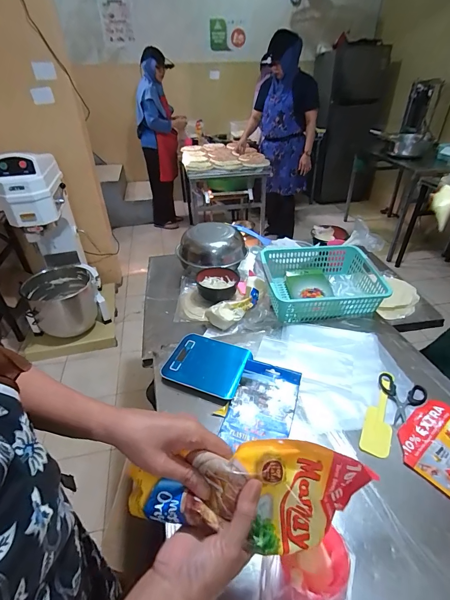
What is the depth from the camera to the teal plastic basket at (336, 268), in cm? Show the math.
Edges: (268, 295), (389, 287)
Actual size parallel to the image plane ≈ 35.0 cm
Size in the image = √((389 − 268)² + (295 − 287)²) = 121 px
Focal length ≈ 320 px
Depth = focal length × actual size ÷ size in the image = 320 × 35.0 ÷ 121 = 92.6 cm
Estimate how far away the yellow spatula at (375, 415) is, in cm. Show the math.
Edges: (389, 373), (372, 455)
Actual size parallel to the image plane ≈ 16.1 cm
Size in the image = √((389 − 372)² + (455 − 373)²) = 84 px
Depth = focal length × actual size ÷ size in the image = 320 × 16.1 ÷ 84 = 61.3 cm
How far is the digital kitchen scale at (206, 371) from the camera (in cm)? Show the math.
Edges: (171, 354), (241, 379)
Actual size parallel to the image plane ≈ 16.3 cm
Size in the image = √((241 − 171)² + (379 − 354)²) = 74 px
Depth = focal length × actual size ÷ size in the image = 320 × 16.3 ÷ 74 = 70.5 cm
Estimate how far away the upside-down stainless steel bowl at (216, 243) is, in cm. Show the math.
Edges: (176, 250), (247, 250)
Actual size parallel to the image plane ≈ 25.7 cm
Size in the image = 247 − 176 = 71 px
Depth = focal length × actual size ÷ size in the image = 320 × 25.7 ÷ 71 = 115.8 cm
